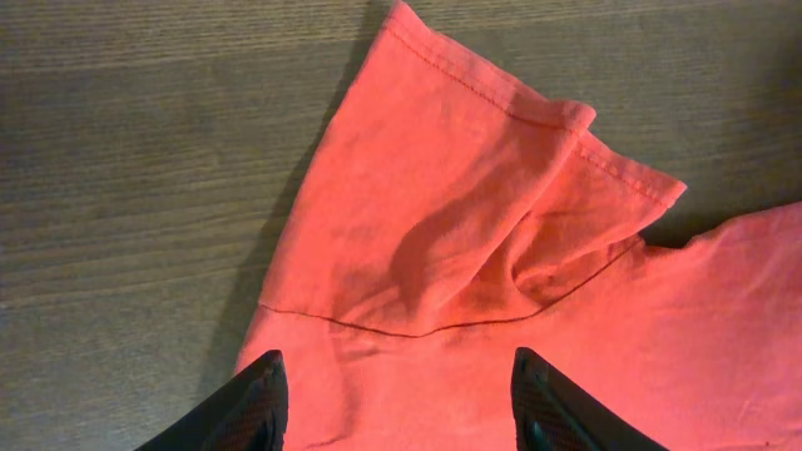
From fingertips to the red-orange T-shirt at column 464, row 254, what's the distance in m? Answer in JSON. Answer: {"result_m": 0.128}
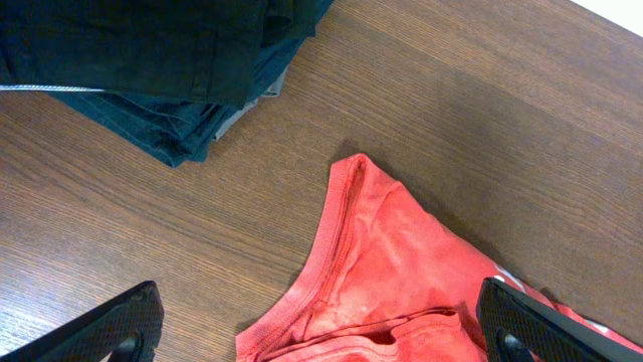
From fingertips to the red fabric at column 378, row 302, what's the distance in m? Answer in JSON. Answer: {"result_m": 0.225}
